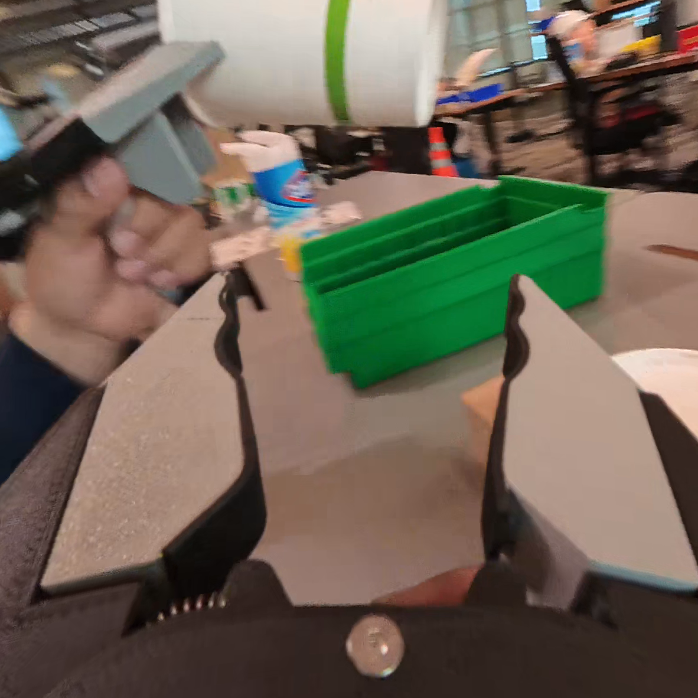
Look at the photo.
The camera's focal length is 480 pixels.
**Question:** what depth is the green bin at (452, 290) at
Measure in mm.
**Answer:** ~413 mm

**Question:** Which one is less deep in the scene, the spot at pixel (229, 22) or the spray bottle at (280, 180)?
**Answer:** The spot at pixel (229, 22)

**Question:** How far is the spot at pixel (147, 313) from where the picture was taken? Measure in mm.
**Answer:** ~288 mm

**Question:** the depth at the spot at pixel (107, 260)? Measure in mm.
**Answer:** ~265 mm

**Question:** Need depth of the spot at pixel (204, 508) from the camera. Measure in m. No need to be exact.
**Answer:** ~0.07 m

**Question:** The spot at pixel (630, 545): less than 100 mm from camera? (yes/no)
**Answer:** Yes

